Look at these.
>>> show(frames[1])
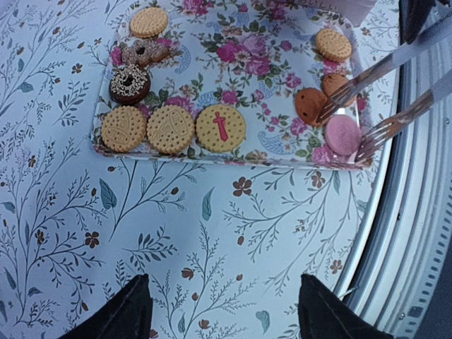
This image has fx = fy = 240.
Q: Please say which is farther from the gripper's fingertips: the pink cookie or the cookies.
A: pink cookie
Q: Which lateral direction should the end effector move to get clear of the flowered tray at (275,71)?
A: left
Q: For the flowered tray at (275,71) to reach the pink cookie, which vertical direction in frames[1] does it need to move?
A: down
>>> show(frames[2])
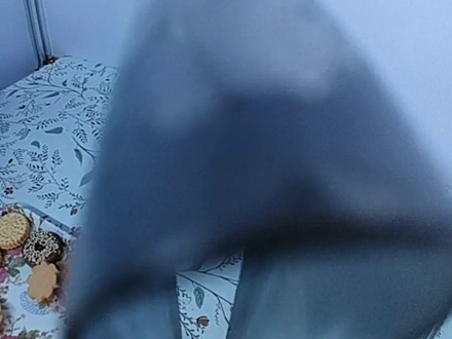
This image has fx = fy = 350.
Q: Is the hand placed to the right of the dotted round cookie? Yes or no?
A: Yes.
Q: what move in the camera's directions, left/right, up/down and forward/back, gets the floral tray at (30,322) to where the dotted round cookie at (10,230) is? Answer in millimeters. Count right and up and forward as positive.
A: (-54, +74, +70)
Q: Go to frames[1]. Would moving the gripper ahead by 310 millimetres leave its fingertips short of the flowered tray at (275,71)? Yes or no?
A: No.
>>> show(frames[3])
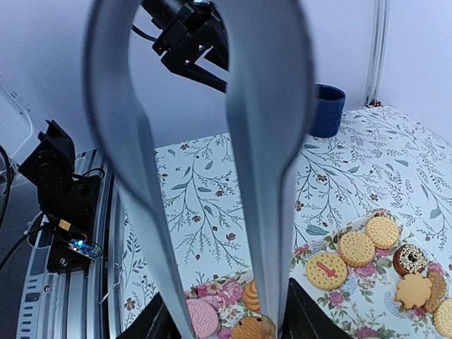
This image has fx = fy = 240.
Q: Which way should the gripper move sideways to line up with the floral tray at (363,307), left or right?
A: right
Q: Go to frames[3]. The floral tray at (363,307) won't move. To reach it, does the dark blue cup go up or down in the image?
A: down
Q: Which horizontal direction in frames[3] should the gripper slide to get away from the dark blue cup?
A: left
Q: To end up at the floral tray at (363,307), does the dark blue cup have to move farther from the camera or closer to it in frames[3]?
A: closer
